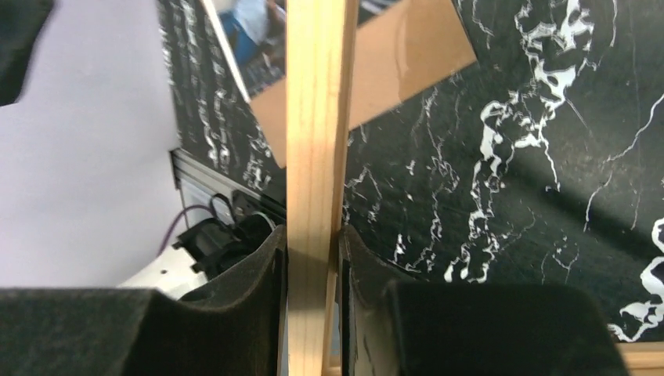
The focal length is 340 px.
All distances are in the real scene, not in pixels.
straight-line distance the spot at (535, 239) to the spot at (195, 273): 39 cm
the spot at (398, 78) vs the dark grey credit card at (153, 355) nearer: not in this picture
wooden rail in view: yes
